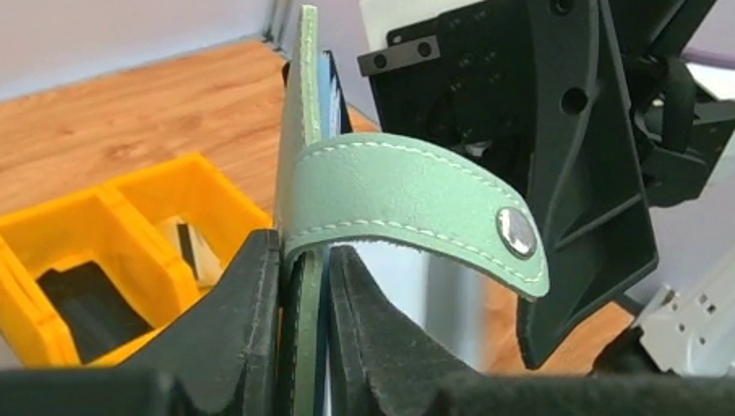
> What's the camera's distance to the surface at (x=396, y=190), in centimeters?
11.7 cm
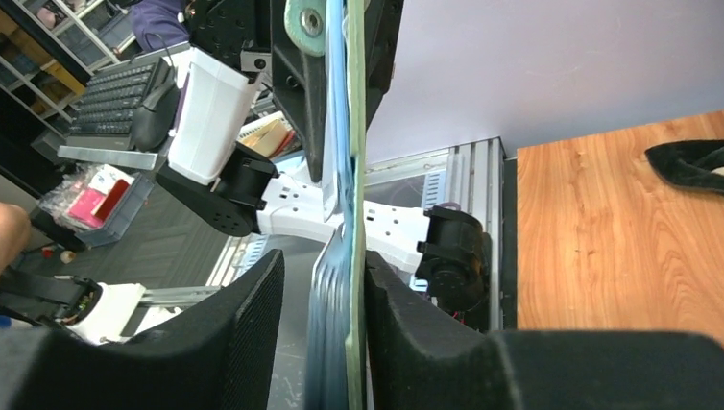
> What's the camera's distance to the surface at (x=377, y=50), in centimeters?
18.8 cm
